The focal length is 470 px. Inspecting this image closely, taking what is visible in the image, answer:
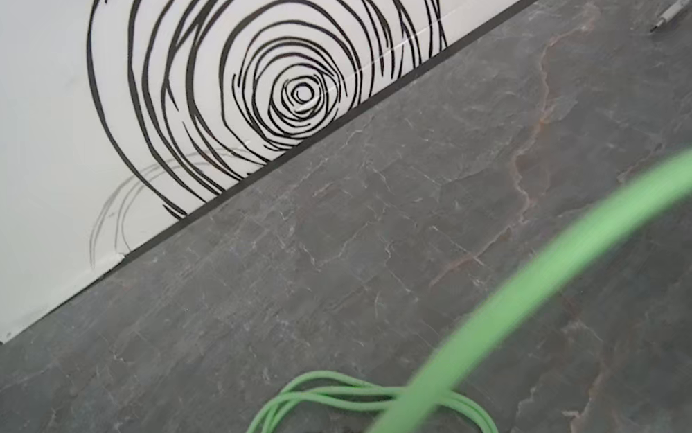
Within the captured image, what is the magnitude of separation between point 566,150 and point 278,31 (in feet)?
0.81

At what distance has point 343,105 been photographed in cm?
44.6

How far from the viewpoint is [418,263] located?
290mm

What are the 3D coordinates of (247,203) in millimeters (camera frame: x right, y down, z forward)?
(-84, -11, 391)

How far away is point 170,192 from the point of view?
0.44 meters

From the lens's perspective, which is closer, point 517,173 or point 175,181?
point 517,173

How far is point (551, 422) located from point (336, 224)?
17.6cm

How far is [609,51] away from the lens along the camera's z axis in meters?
0.33

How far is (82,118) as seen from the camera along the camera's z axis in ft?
1.24

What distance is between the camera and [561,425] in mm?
213

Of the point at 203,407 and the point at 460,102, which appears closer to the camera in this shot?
the point at 203,407

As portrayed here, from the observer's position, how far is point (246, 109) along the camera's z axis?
0.42 m

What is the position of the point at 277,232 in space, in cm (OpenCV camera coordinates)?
(-5.3, 1.1, 35.6)

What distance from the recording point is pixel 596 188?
0.27 metres

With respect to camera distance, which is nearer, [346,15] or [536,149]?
[536,149]

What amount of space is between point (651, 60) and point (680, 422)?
0.22m

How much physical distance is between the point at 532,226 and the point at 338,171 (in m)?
0.15

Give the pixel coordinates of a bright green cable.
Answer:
[610,210]
